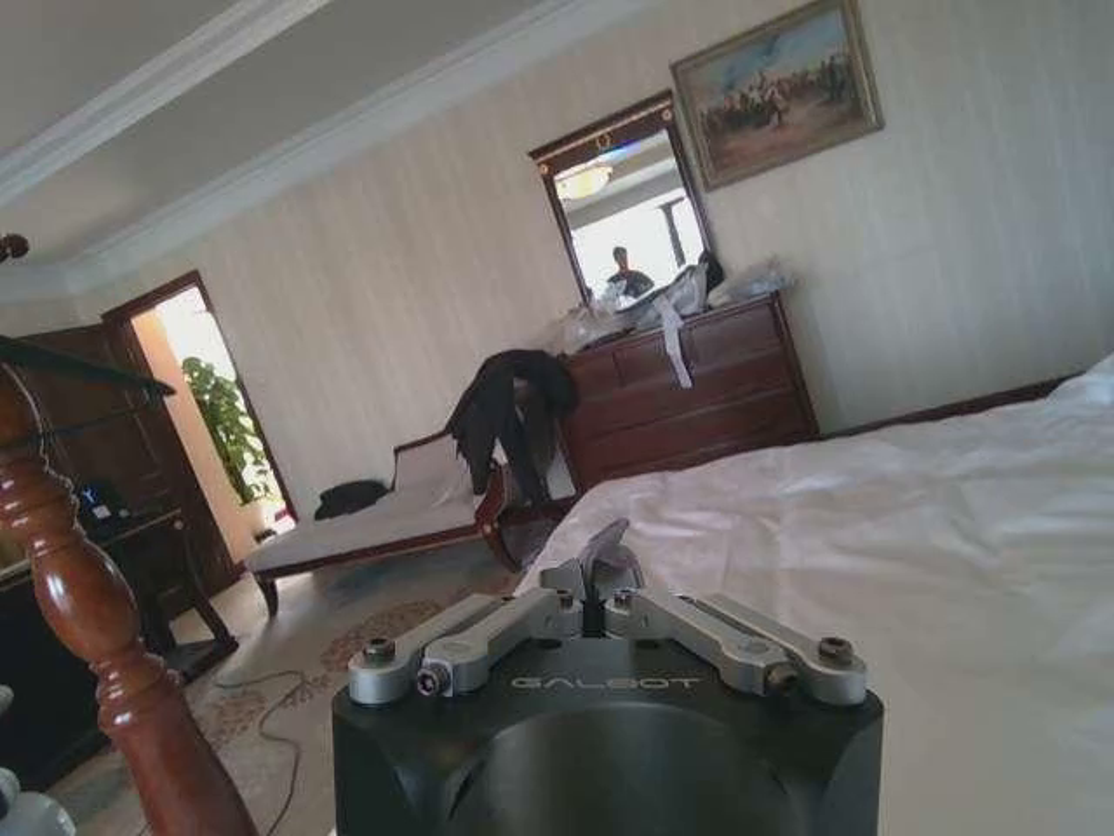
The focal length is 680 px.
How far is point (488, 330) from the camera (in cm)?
386.0
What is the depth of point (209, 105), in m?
3.100
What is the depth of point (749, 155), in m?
3.208
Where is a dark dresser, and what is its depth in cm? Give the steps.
Location: (636, 422)
Opposite edges: (562, 430), (798, 364)
Apparent size = sqrt((798 - 562)^2 + (430 - 364)^2) = 245 px
True size: about 112.6 cm
Depth = focal length * true size / apparent size = 680 * 112.6 / 245 = 312.5 cm
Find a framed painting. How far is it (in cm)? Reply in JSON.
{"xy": [784, 91], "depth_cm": 309.8}
